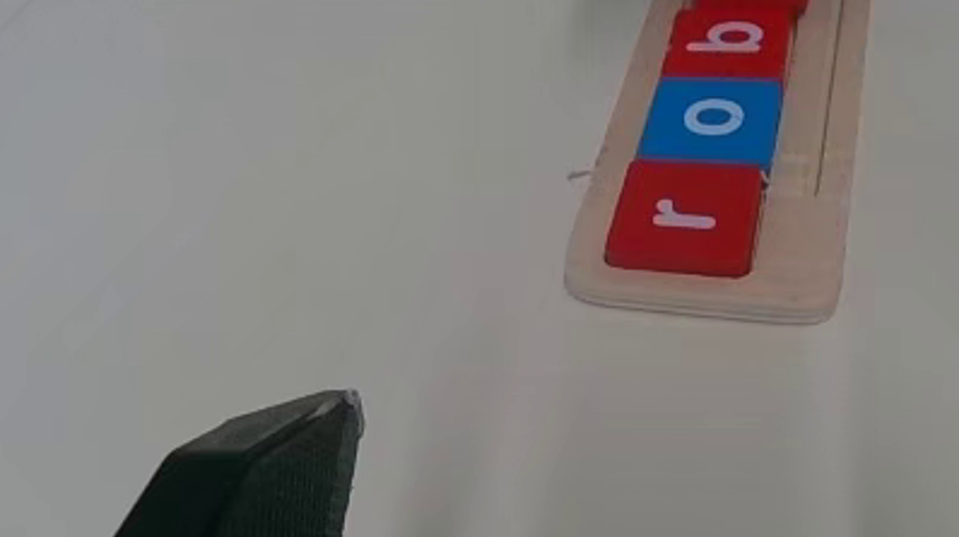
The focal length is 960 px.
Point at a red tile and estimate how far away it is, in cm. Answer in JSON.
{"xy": [719, 39], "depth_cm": 24.0}
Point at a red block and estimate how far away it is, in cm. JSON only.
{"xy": [687, 217], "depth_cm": 20.1}
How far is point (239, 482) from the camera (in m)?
0.073
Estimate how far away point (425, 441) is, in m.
0.185
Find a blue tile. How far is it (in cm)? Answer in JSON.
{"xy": [704, 121], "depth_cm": 22.0}
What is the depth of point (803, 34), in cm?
24.6
